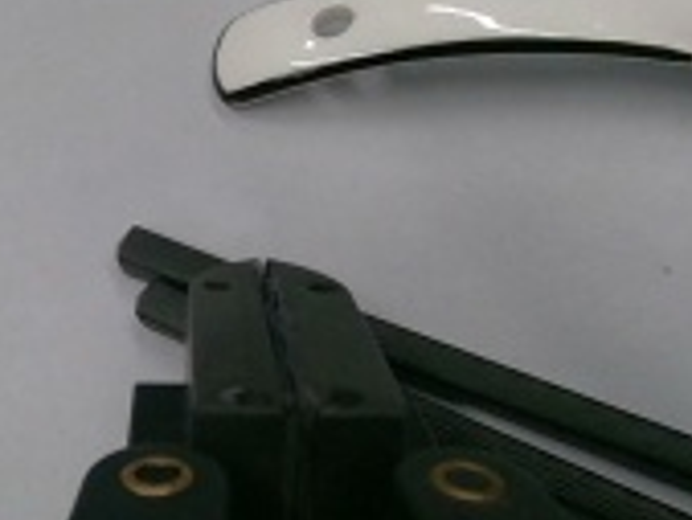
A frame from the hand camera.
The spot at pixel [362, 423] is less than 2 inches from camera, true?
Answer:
no
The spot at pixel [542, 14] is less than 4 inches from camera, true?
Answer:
no
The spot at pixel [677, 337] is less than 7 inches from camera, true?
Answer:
yes
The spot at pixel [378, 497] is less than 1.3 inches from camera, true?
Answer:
no
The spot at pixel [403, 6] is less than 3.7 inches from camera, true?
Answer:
no
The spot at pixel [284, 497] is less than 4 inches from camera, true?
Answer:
yes
